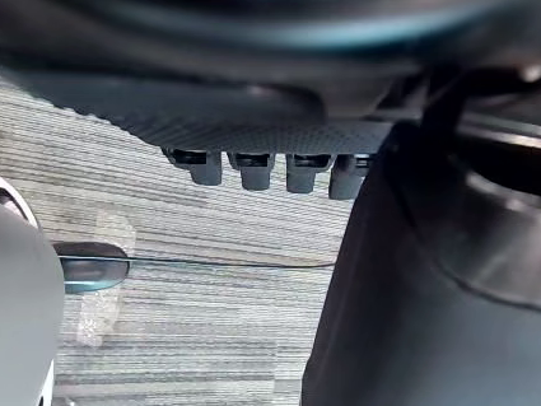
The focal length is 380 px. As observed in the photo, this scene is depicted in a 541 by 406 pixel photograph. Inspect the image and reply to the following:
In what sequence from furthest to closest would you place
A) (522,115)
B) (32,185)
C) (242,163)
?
(32,185), (242,163), (522,115)

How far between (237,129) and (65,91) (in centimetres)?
2.7

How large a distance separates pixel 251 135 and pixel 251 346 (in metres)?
0.552

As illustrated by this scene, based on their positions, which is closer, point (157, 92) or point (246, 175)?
point (157, 92)

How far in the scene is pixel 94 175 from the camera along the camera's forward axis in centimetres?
51.9

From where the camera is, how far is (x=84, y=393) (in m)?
0.506

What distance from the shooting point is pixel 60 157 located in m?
0.506

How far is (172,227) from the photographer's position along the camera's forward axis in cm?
54.7

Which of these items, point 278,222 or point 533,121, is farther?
point 278,222

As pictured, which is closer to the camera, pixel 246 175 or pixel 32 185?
pixel 246 175

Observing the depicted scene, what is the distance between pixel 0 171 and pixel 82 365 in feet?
0.894

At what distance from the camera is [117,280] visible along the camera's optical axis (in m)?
0.512

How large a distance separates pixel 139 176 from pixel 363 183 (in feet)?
1.692

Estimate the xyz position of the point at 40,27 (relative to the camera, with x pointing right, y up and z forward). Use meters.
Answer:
(-0.028, 0.021, 0.048)

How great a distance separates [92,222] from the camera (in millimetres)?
515

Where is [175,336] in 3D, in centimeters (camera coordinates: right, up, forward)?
(-13.8, -19.4, 54.1)

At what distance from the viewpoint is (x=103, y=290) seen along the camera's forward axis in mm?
519

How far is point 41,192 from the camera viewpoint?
0.499 m

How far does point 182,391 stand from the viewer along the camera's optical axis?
0.541 m

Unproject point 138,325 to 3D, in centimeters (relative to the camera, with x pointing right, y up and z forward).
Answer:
(-18.6, -17.2, 52.8)

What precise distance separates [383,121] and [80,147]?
0.533m

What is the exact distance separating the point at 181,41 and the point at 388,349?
4.8cm

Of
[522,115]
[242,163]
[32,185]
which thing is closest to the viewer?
[522,115]
